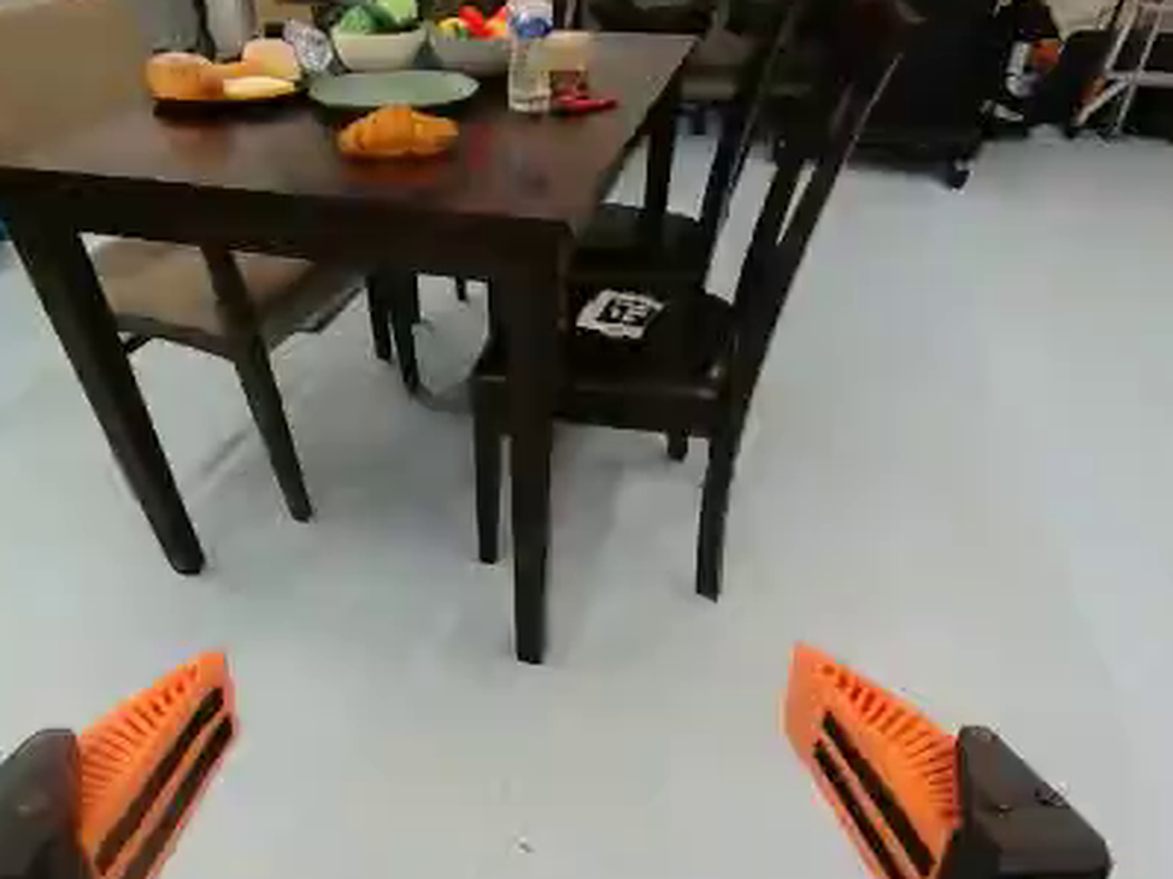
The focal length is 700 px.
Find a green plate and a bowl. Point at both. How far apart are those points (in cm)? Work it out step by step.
Green plate: pixel (413, 86), depth ≈ 107.8 cm
Bowl: pixel (360, 51), depth ≈ 114.5 cm
Gap across the image ≈ 14.1 cm
Depth gap = 114.5 - 107.8 = 6.7 cm
Straight-line distance = sqrt(gap across the image^2 + depth gap^2) = sqrt(14.1^2 + 6.7^2) = 15.6 cm
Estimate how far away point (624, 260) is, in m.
1.350
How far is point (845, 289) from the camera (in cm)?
219.9
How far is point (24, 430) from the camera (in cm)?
164.9
